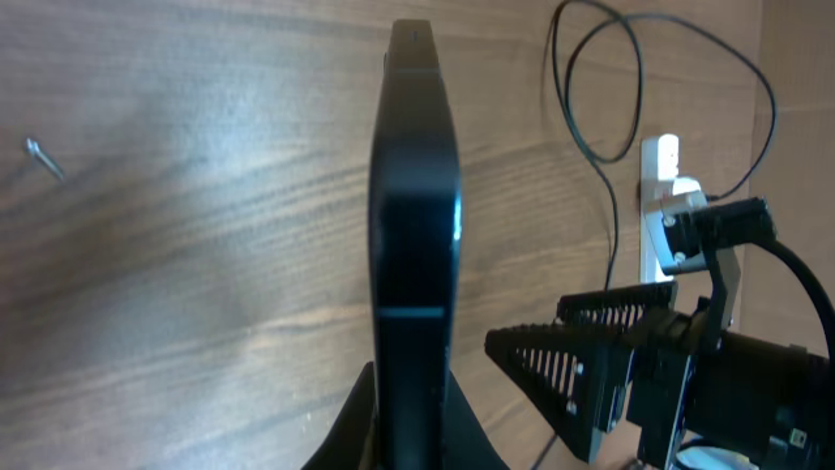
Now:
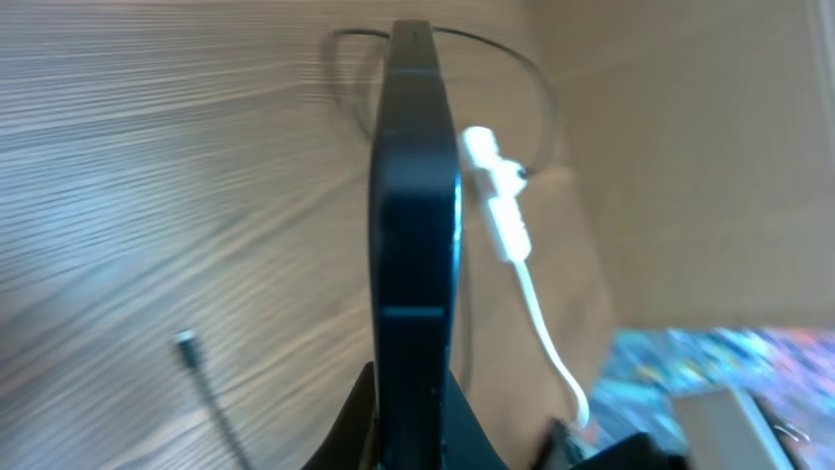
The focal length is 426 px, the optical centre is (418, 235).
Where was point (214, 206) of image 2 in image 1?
hidden
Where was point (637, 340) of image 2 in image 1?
hidden
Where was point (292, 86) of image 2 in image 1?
[513, 39]
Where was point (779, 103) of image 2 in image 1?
out of view
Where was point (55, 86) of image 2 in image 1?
out of view
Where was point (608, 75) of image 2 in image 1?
out of view
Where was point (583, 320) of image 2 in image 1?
hidden
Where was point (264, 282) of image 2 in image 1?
hidden
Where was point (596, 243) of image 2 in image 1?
[745, 300]
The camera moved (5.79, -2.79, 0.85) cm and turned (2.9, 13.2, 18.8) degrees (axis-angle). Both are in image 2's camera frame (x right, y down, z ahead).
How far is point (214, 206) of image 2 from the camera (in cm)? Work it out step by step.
Same point in image 1: hidden, so can't triangulate
Depth by eye ≈ 34.5 cm
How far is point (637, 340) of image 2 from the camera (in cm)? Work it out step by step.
Same point in image 1: hidden, so can't triangulate
Depth by eye ≈ 101.4 cm
